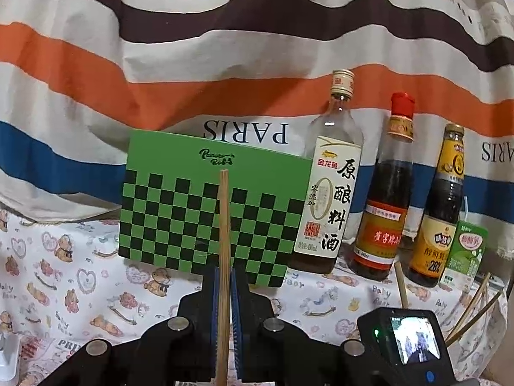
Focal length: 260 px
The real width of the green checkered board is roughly 6.8 inches.
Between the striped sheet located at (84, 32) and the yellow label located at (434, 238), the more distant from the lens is the yellow label.
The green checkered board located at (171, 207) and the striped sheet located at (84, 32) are 9.6 inches apart.
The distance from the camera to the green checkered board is 9.6 inches.
